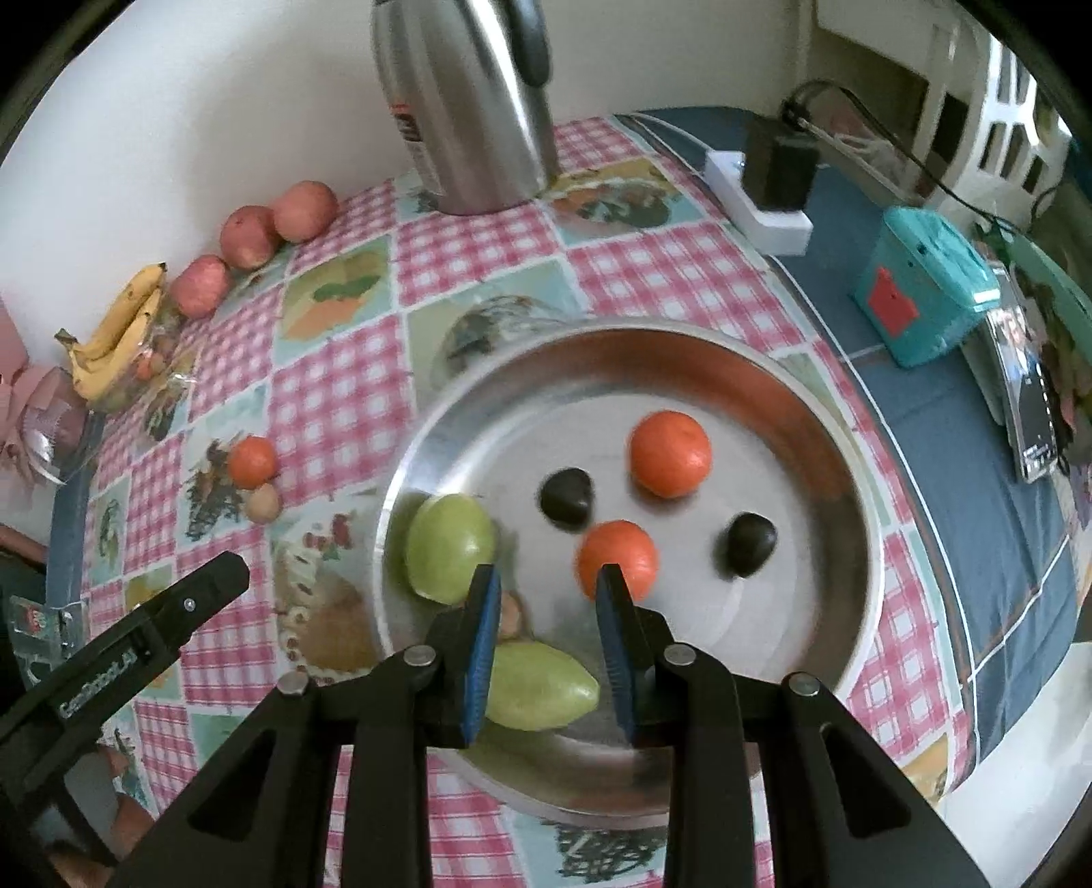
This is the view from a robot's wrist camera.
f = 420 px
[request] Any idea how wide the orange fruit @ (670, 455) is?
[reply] I'd estimate 4 centimeters.
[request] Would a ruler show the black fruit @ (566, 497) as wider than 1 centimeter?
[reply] yes
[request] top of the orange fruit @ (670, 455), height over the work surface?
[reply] Its top is 3 centimeters up.
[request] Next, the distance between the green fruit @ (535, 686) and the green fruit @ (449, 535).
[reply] About 7 centimeters apart.
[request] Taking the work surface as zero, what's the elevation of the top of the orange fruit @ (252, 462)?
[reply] It reaches 3 centimeters.
